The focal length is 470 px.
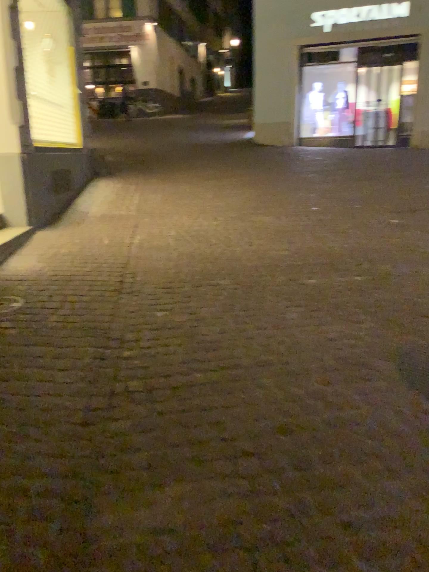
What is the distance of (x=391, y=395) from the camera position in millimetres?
2262

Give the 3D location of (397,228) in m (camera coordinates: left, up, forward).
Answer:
(-1.94, 0.55, 5.00)

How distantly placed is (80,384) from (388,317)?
6.38 ft

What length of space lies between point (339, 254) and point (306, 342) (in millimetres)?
1678

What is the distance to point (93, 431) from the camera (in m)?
2.05

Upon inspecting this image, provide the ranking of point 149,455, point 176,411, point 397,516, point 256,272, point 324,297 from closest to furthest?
1. point 397,516
2. point 149,455
3. point 176,411
4. point 324,297
5. point 256,272

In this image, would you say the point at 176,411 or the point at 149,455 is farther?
the point at 176,411

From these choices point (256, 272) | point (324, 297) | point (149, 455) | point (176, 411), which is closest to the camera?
point (149, 455)

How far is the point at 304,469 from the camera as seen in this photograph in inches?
72.0

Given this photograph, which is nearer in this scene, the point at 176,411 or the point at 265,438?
the point at 265,438

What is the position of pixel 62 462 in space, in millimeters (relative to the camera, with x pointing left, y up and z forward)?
(598, -723, 1873)

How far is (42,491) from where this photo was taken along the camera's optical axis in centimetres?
173

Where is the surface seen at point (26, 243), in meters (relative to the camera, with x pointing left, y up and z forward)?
(1.80, 0.35, 4.57)

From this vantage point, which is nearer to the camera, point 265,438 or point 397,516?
point 397,516

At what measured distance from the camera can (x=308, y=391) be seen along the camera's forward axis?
231cm

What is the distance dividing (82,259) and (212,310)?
5.08 ft

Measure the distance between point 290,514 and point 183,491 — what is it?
1.28 ft

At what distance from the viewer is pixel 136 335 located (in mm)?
2900

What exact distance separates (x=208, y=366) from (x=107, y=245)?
2365mm

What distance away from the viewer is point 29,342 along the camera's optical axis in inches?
108

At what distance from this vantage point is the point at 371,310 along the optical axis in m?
3.15

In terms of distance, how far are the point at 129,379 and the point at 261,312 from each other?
1.08 m

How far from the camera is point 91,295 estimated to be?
3.44m
